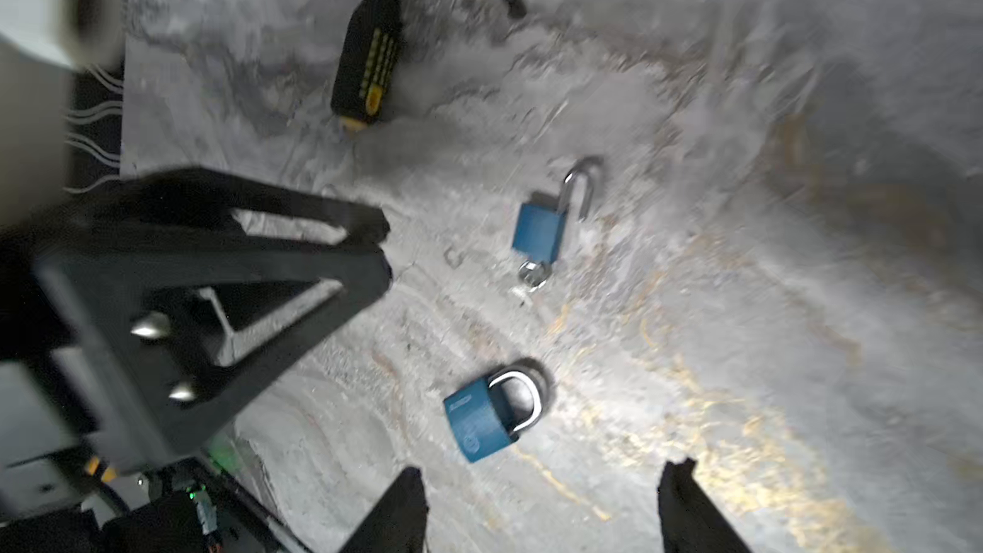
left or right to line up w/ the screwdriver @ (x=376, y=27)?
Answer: Left.
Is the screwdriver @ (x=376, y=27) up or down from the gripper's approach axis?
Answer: Up.
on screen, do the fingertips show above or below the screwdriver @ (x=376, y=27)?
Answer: Below.
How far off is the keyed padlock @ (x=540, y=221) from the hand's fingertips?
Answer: 5.3 inches.
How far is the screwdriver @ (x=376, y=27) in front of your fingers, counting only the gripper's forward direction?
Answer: 8.5 inches.
